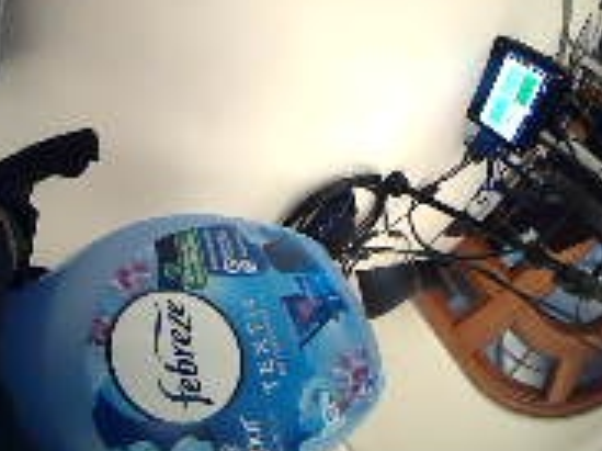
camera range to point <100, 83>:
103 mm
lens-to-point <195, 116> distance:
148 mm
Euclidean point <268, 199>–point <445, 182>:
341 mm
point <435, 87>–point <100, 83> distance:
293 mm
